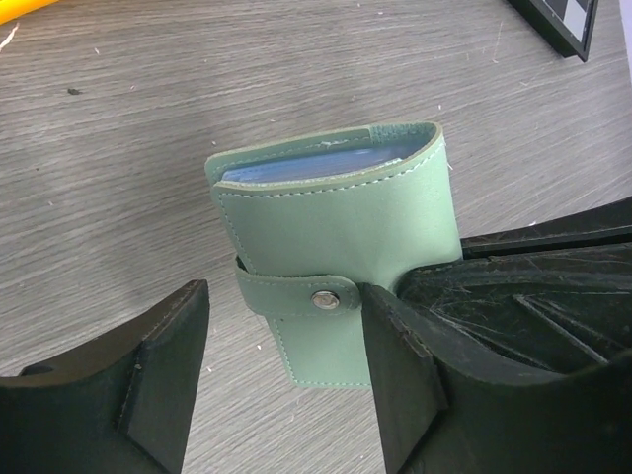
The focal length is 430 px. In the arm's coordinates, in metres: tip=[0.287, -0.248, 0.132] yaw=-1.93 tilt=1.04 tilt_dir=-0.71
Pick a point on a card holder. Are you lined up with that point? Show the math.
Card holder: pixel (337, 227)
Going straight down, the gripper lands at: (282, 290)
Gap right in the picture ≈ 0.003 m
Gap up in the picture ≈ 0.020 m
Picture right, in the arm's axes = (cos(yaw), sin(yaw)) = (cos(-1.93), sin(-1.93)) = (-0.352, -0.936)
Picture up, in the arm's axes = (-sin(yaw), cos(yaw)) = (0.936, -0.352)
Move = gap right × picture right + gap up × picture up = 0.003 × (-0.352, -0.936) + 0.020 × (0.936, -0.352) = (0.018, -0.010) m
Goal = tip + move = (0.287, -0.248) + (0.018, -0.010) = (0.305, -0.258) m
Length of the move = √(0.018² + (-0.010)²) = 0.021 m
Lined up (within 0.02 m)? 0.021 ≥ 0.02, so no
